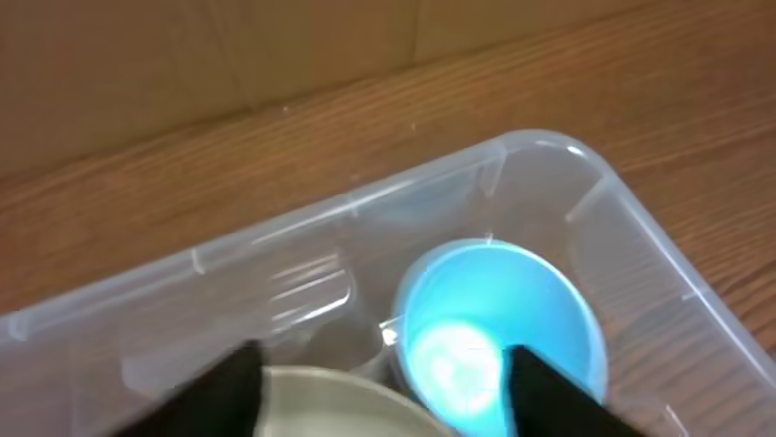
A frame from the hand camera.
Identify whether the container at (289, 284) is left or right of the gripper in the image. Tell me briefly.
It's left for the container at (289, 284).
Project the fingertip-to-container at (289, 284) vector onto the approach axis: how long is it? Tell me briefly.
Around 5.0 centimeters forward.
